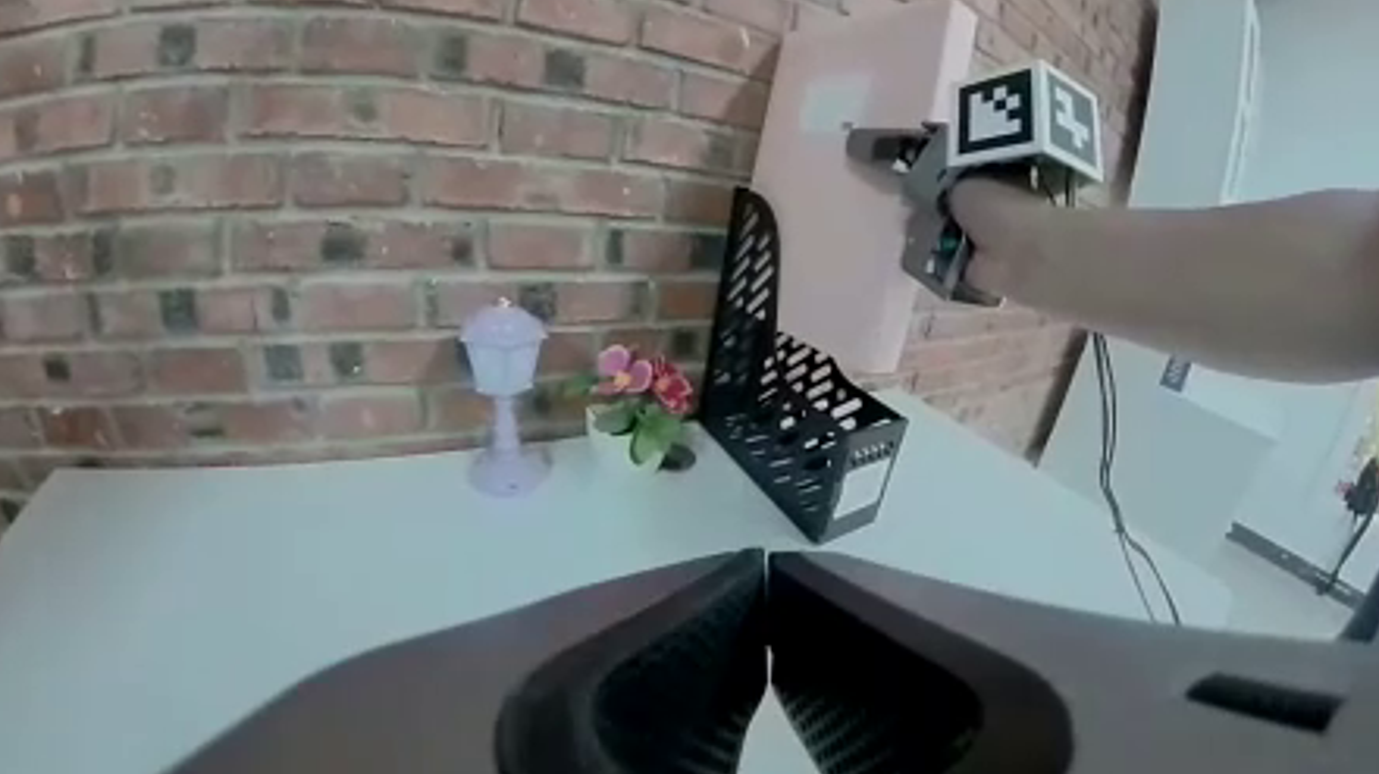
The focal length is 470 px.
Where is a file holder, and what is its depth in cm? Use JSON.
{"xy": [797, 408], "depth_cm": 45.6}
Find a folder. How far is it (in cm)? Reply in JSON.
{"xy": [860, 208], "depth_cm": 40.1}
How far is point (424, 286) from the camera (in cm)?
40.3
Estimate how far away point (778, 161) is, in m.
0.496
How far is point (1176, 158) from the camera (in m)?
0.983
